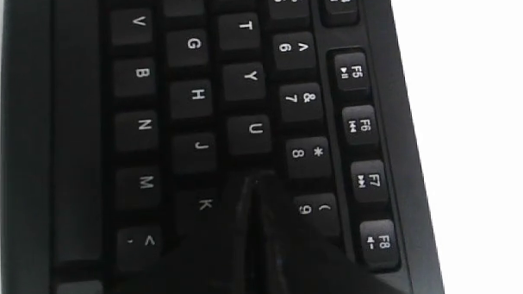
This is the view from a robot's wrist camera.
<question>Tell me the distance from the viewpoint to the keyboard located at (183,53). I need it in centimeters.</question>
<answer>15cm</answer>
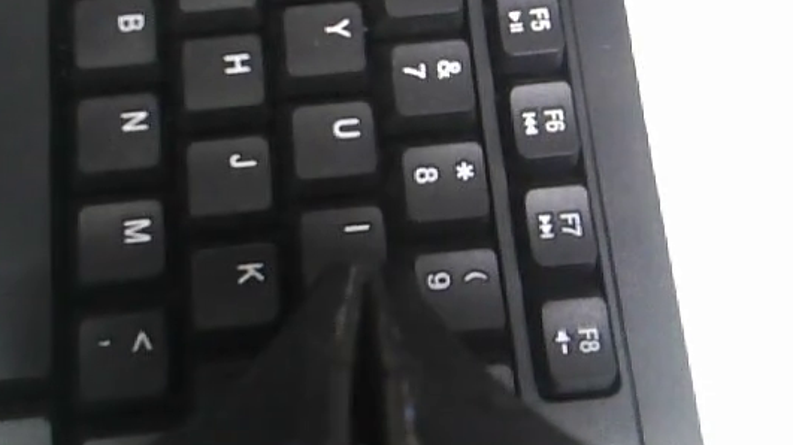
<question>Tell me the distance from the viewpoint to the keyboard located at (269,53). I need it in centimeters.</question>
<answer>14cm</answer>
